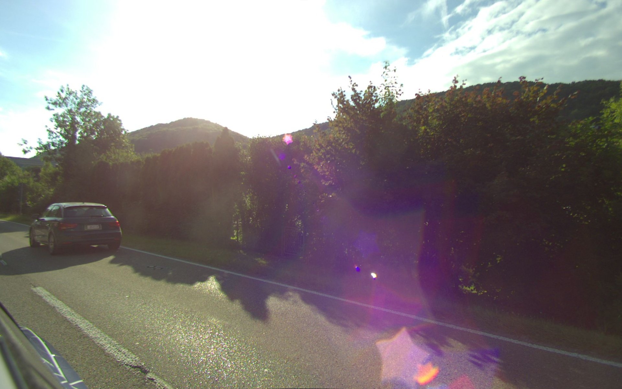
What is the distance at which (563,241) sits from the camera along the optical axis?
6333mm

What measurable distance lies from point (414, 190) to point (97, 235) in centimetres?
777

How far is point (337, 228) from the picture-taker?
9219mm

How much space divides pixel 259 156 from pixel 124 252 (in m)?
5.02

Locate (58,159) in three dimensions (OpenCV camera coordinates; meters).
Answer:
(-24.38, -3.22, 31.77)

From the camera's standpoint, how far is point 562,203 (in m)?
6.63

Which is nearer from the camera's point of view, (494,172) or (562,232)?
(562,232)

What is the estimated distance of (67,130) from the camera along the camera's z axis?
31620mm

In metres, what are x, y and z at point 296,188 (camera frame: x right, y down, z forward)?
(-0.34, -0.16, 11.00)

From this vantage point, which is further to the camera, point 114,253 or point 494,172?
point 114,253

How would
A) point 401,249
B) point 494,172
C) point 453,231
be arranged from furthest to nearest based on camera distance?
point 401,249 → point 453,231 → point 494,172

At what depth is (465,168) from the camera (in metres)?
6.93

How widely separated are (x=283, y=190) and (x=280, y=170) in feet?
4.42

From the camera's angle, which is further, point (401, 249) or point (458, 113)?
point (401, 249)

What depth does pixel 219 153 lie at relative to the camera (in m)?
13.3

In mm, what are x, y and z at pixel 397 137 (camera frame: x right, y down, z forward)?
(1815, -1076, 6402)

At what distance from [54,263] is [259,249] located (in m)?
6.26

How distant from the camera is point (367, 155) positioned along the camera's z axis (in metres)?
7.23

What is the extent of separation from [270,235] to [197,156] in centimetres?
503

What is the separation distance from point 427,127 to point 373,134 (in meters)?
2.15

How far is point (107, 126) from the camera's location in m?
35.2

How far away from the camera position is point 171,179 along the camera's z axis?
598 inches

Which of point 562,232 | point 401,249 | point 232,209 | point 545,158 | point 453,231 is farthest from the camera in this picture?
point 232,209
